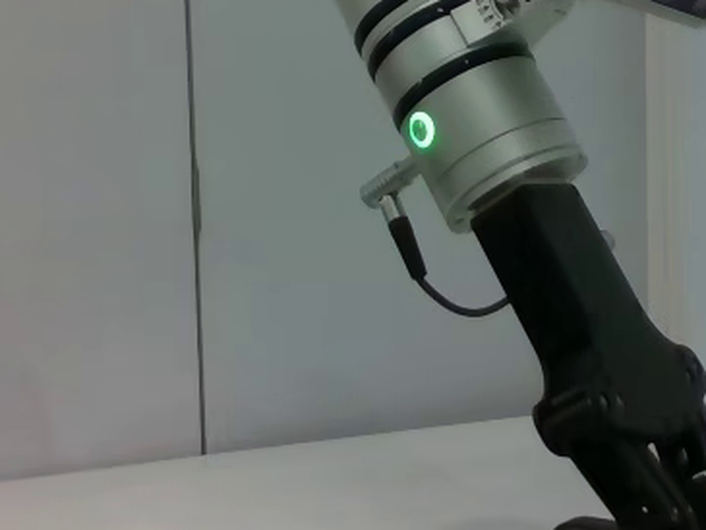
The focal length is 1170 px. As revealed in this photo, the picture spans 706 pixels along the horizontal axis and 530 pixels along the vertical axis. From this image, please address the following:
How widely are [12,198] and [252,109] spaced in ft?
0.507

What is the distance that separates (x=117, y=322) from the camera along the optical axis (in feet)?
2.418

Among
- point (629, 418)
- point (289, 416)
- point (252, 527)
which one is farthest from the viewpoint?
point (289, 416)

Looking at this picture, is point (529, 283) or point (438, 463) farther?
point (438, 463)

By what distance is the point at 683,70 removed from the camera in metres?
0.823

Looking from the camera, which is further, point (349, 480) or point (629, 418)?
point (349, 480)

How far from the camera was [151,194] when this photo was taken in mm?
731

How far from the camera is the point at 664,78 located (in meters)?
0.842

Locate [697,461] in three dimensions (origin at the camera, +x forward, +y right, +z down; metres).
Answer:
(0.366, 0.107, 0.061)

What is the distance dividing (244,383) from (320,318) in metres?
0.065

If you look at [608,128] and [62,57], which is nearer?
[62,57]

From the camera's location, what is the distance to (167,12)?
0.715 m

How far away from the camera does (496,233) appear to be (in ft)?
1.245

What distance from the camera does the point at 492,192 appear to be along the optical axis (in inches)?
14.77

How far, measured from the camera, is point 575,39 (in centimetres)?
82.5

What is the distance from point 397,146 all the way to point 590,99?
158mm

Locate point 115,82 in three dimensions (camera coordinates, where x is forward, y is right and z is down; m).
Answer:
(0.711, -0.144, -0.111)

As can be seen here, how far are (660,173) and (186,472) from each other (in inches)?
15.98

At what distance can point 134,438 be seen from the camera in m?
0.754

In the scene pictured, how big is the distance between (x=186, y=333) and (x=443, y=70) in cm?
41.1

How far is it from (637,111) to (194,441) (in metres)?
0.397

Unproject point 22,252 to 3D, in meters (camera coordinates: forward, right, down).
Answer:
(0.710, -0.196, -0.008)

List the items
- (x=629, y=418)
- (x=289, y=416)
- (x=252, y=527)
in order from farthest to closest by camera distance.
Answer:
(x=289, y=416), (x=252, y=527), (x=629, y=418)
